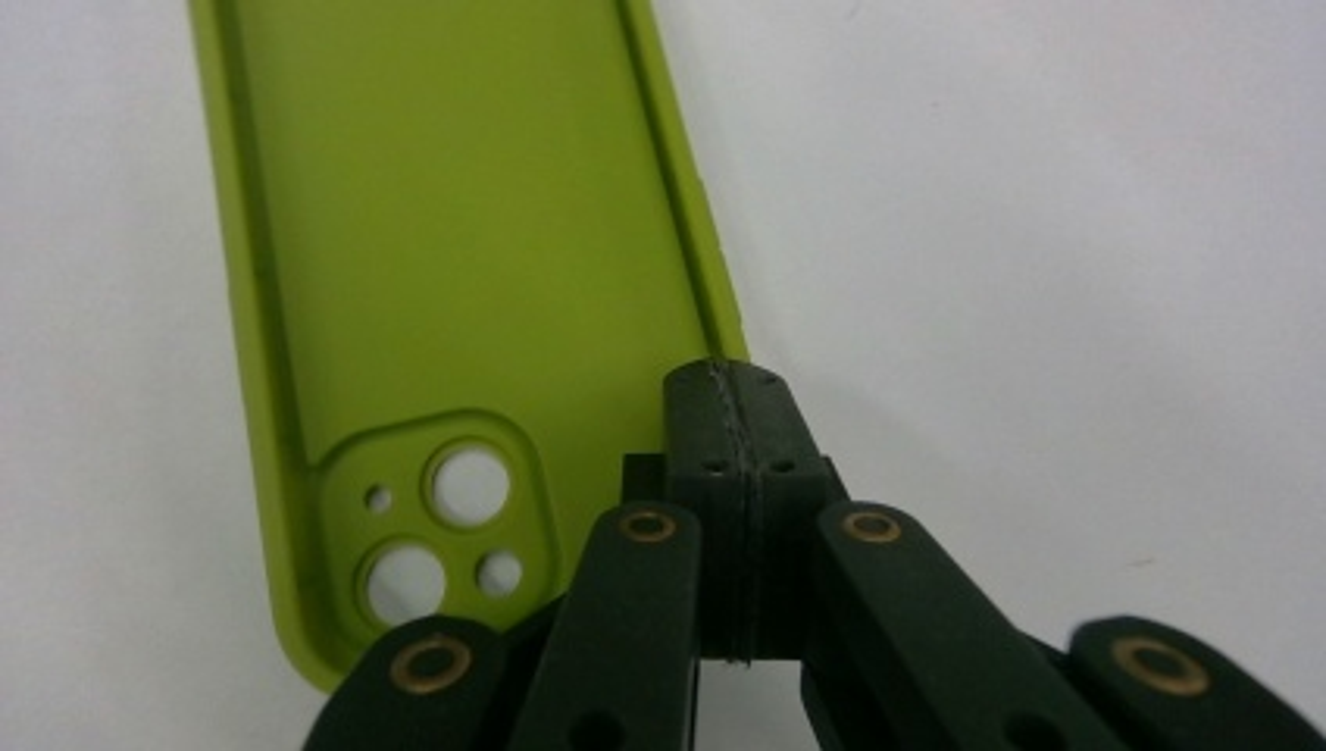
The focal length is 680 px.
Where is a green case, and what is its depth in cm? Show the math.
Location: (480, 286)
Opposite edges: (240, 347), (727, 281)
Apparent size = √((727 − 240)² + (347 − 281)²) = 491 px
True size ≈ 7.9 cm
Distance from the camera = focal length × true size / apparent size = 680 × 7.9 / 491 = 10.9 cm
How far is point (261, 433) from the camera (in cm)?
10.9
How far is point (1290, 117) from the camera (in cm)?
14.7
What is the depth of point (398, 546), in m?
0.103
